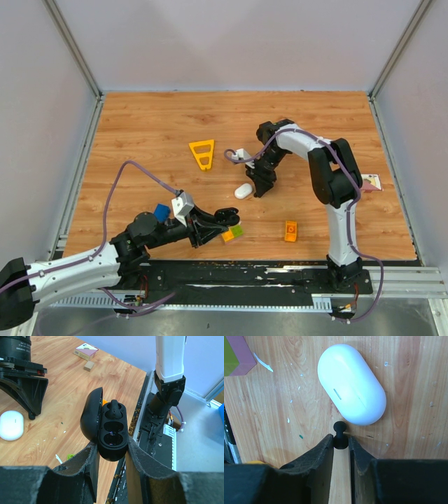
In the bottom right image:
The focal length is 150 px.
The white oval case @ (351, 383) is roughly 1.5 inches across.
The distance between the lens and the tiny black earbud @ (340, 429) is 5.7 inches.
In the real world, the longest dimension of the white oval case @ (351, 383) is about 2.6 inches.
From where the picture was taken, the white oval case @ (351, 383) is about 4.3 inches away.
